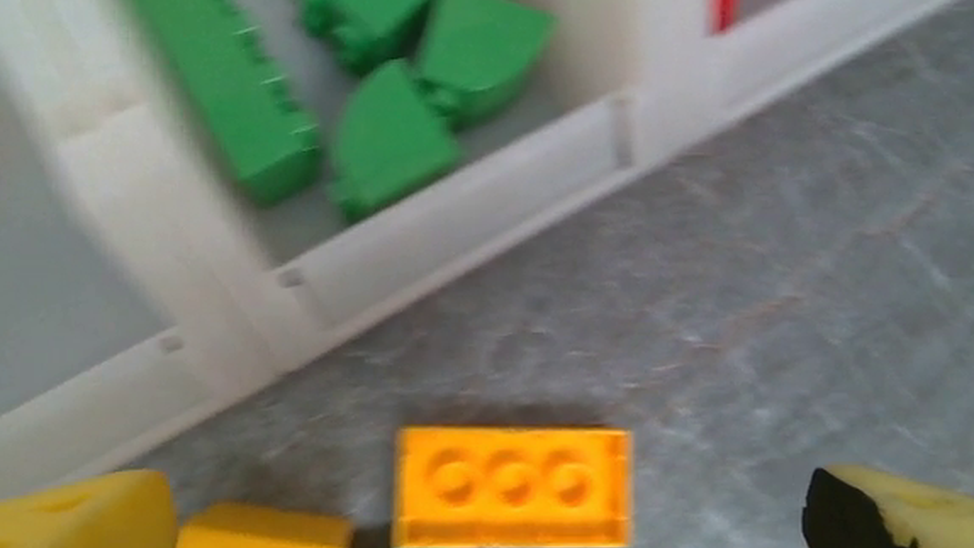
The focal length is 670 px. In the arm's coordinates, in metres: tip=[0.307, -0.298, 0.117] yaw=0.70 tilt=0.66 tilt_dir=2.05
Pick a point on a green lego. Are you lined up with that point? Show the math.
Green lego: pixel (265, 136)
Going straight down, the gripper lands at: (433, 445)
Error right in the image ≈ -0.044 m
Error up in the image ≈ 0.079 m
Image right, in the arm's axes = (cos(yaw), sin(yaw)) = (cos(0.70), sin(0.70)) = (0.765, 0.644)
Image up, in the arm's axes = (-sin(yaw), cos(yaw)) = (-0.644, 0.765)
Move = error right · image right + error up · image up = -0.044 · (0.765, 0.644) + 0.079 · (-0.644, 0.765) = (-0.085, 0.032) m
New position = tip + move = (0.307, -0.298) + (-0.085, 0.032) = (0.222, -0.266) m
Distance to move = √((-0.085)² + 0.032²) = 0.091 m
Lined up (within 0.02 m)? 0.091 ≥ 0.02, so no
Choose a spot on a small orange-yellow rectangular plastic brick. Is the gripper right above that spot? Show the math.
Small orange-yellow rectangular plastic brick: pixel (479, 487)
Going straight down, the gripper lands at: (433, 445)
Error right in the image ≈ 0.013 m
Error up in the image ≈ -0.011 m
Image right, in the arm's axes = (cos(yaw), sin(yaw)) = (cos(0.70), sin(0.70)) = (0.765, 0.644)
Image up, in the arm's axes = (-sin(yaw), cos(yaw)) = (-0.644, 0.765)
Move = error right · image right + error up · image up = 0.013 · (0.765, 0.644) + (-0.011) · (-0.644, 0.765) = (0.017, 0.000) m
New position = tip + move = (0.307, -0.298) + (0.017, 0.000) = (0.324, -0.298) m
Distance to move = √(0.017² + 0.000²) = 0.017 m
Lined up (within 0.02 m)? 0.017 < 0.02, so yes
